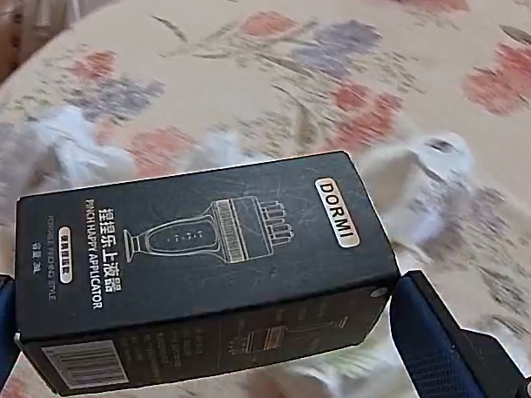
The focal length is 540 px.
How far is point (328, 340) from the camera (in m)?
0.124
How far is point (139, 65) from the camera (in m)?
0.458
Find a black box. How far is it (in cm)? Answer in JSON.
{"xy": [208, 273], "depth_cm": 10.8}
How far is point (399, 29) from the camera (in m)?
0.511
